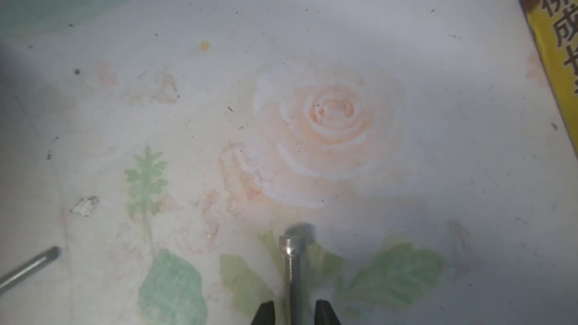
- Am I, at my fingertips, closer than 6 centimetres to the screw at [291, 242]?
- yes
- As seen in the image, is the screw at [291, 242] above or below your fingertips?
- above
